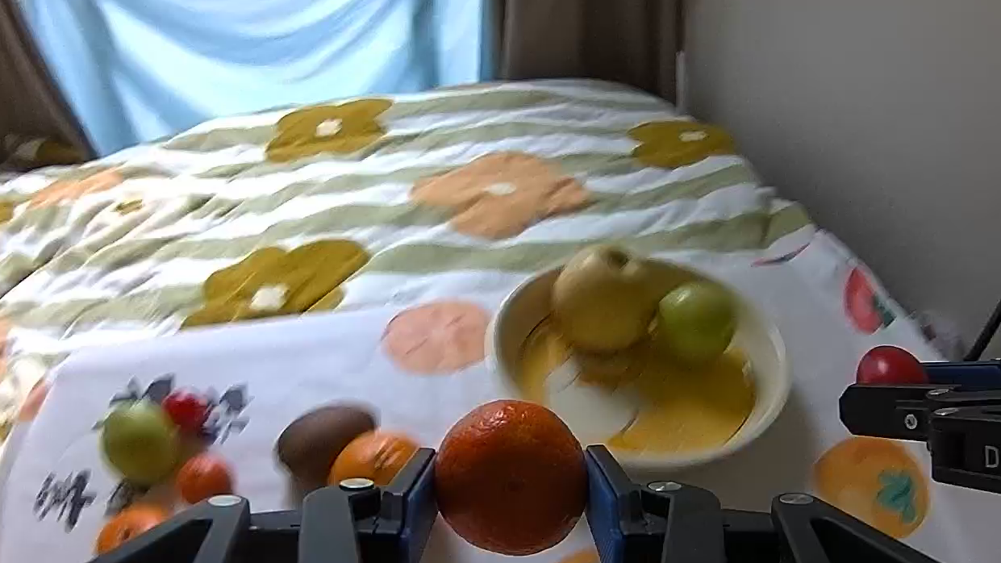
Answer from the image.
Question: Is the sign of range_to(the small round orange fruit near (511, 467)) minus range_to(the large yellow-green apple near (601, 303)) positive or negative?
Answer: Negative

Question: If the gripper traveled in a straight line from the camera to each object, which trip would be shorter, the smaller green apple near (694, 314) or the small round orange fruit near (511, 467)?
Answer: The small round orange fruit

